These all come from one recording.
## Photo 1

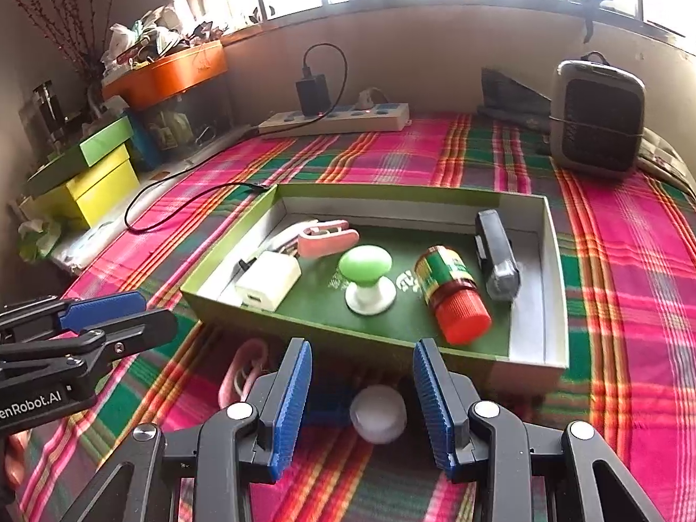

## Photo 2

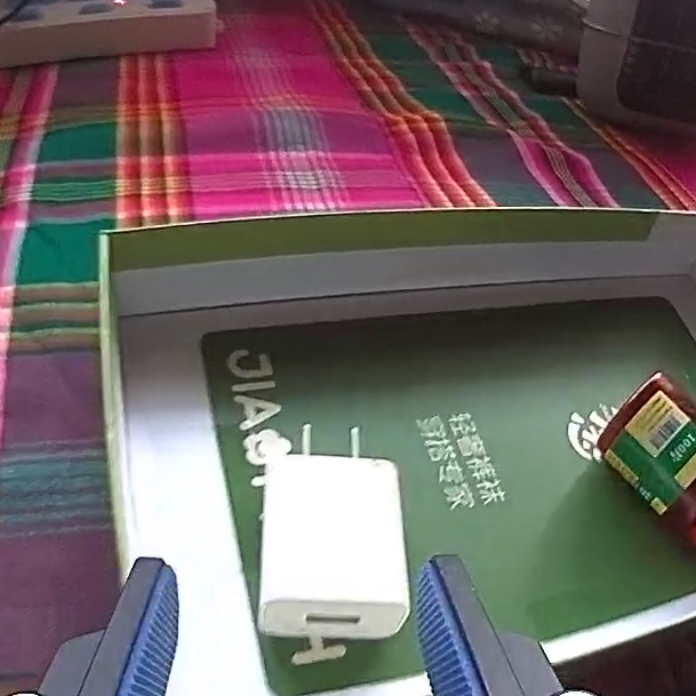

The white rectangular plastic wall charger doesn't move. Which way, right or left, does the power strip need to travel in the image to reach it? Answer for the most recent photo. right
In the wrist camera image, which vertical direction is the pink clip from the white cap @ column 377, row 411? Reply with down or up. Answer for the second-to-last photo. up
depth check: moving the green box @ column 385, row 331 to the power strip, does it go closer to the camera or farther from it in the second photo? farther
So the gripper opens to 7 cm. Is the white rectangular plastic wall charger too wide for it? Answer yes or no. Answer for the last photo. no
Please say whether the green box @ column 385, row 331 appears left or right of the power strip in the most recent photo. right
